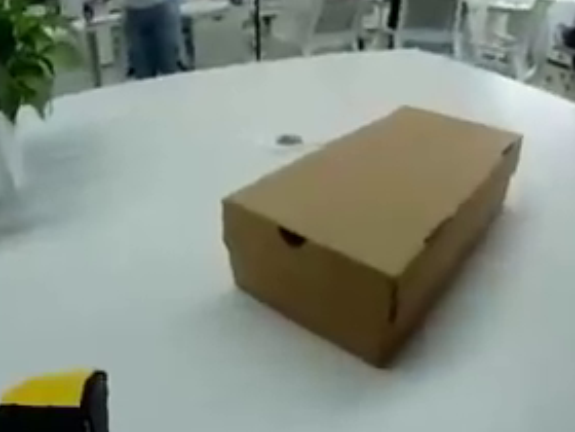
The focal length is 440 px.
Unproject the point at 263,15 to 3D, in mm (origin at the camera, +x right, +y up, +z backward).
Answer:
(-200, 1430, -2904)

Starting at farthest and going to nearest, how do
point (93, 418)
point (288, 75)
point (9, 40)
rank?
point (288, 75)
point (9, 40)
point (93, 418)

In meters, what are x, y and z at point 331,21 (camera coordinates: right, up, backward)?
(0.265, 1.261, -2.630)

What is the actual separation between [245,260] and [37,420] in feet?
0.897

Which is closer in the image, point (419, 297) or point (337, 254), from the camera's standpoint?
point (337, 254)

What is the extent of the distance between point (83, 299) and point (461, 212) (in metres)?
0.343

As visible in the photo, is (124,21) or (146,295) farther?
(124,21)

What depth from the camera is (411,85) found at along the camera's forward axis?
915mm

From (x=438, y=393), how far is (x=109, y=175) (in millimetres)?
511

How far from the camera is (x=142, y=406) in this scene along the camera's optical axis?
279 millimetres

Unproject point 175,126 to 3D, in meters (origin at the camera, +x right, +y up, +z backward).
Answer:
(-0.201, 0.155, -0.746)

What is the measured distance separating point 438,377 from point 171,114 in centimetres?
68.9

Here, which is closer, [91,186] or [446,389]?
[446,389]

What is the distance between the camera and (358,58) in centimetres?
115.7

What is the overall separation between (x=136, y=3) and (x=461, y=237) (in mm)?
2776

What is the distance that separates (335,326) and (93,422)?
9.42 inches

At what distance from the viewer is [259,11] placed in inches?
110.24

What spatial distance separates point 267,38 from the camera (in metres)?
2.897

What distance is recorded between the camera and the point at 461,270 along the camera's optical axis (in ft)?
1.261

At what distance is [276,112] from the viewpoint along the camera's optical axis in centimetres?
78.0

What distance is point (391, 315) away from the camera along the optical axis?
0.269 meters

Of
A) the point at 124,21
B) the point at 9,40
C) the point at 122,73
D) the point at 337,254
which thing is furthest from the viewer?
the point at 122,73

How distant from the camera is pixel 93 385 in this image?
9.7 cm
